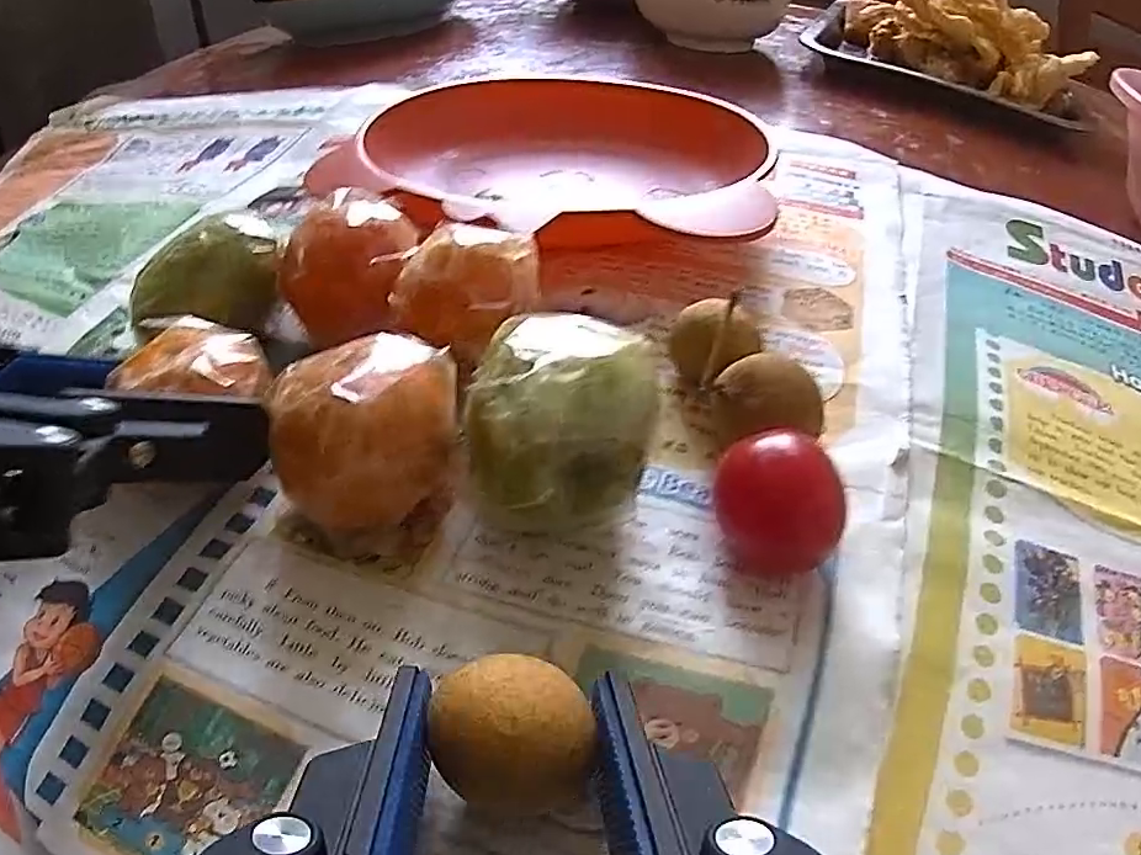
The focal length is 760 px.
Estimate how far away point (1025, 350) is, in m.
0.199
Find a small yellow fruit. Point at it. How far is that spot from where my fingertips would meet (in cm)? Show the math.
Where the fingertips would meet: pixel (515, 718), depth ~ 12.9 cm
Small yellow fruit: pixel (508, 721), depth ~ 10.6 cm
Forward = object depth - fingertip depth = 10.6 - 12.9 = -2.3 cm
Right of the fingertips ~ -0.1 cm
Down from the fingertips ~ -0.6 cm
Total distance = sqrt(forward**2 + right**2 + down**2) = sqrt((-2.3)**2 + (-0.1)**2 + (-0.6)**2) = 2.4 cm
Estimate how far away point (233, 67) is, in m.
0.492
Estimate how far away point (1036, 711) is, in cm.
12.4
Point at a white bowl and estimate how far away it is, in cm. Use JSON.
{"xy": [714, 4], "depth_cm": 38.2}
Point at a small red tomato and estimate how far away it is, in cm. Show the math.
Pixel: (775, 488)
Opposite edges: (753, 435), (806, 569)
Span in pixels = sqrt((806 - 753)**2 + (569 - 435)**2) = 144 px
Actual span ~ 2.9 cm
Distance from the camera = focal length * actual span / span in pixels = 760 * 2.9 / 144 = 15.3 cm
